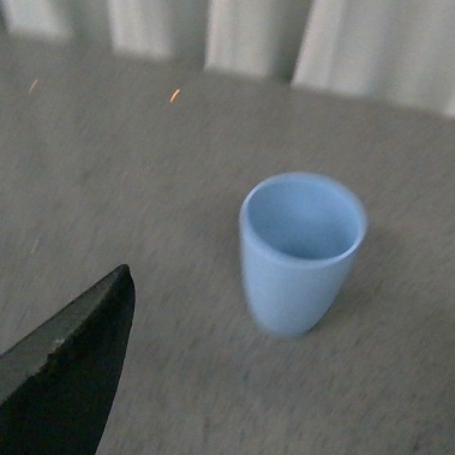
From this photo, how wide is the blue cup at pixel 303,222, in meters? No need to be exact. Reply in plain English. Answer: In reality, the blue cup at pixel 303,222 is 0.07 m wide.
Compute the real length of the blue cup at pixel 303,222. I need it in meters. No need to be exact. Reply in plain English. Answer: The longest visible dimension of the blue cup at pixel 303,222 is 0.11 m.
